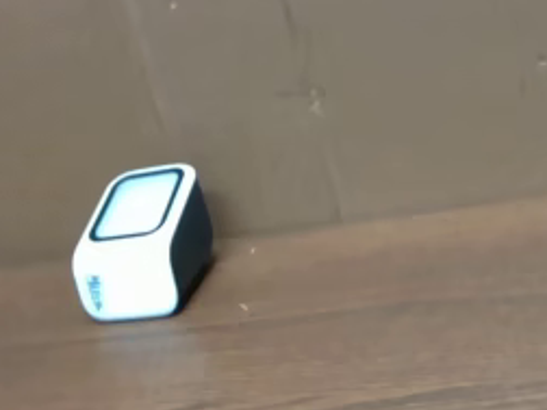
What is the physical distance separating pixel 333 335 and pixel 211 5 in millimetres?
309

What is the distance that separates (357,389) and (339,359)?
37 mm

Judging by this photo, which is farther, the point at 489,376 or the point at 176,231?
the point at 176,231

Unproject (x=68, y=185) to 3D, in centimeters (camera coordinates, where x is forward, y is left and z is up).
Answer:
(74.4, 20.7, 1.9)

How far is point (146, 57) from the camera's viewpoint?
2.160ft

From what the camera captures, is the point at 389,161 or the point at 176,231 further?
the point at 389,161

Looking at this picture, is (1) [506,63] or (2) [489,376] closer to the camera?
(2) [489,376]

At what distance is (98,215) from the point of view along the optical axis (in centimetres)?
62.1

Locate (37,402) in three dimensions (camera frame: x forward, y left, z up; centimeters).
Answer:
(51.0, 16.6, -14.1)

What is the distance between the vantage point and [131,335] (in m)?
0.563

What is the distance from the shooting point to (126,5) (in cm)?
64.2

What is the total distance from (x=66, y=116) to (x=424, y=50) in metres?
0.351

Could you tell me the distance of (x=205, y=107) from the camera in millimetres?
663

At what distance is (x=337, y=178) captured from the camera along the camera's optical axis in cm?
65.5

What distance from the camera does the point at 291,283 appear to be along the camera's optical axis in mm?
571

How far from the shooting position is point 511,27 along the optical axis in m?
0.556

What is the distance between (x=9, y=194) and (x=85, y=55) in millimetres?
190

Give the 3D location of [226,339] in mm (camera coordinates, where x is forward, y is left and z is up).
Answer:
(517, 33, -99)

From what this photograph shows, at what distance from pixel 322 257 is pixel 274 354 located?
0.468 ft

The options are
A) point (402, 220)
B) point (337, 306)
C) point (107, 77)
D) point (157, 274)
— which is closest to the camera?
point (337, 306)

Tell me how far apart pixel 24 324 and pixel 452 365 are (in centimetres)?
40.0

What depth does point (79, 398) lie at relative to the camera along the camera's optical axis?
49.7cm

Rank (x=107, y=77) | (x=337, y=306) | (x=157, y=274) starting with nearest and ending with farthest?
(x=337, y=306)
(x=157, y=274)
(x=107, y=77)
